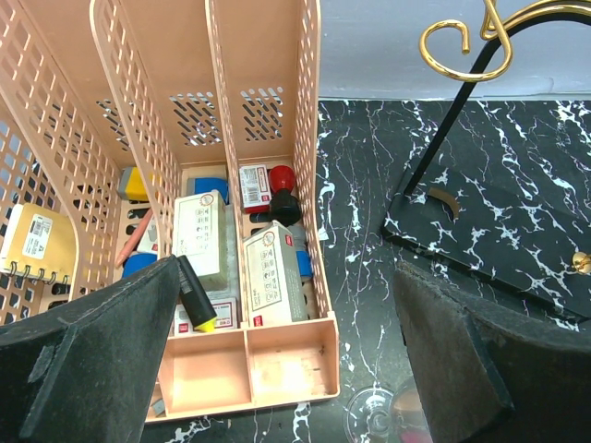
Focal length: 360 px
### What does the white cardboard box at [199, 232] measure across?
2.3 inches.

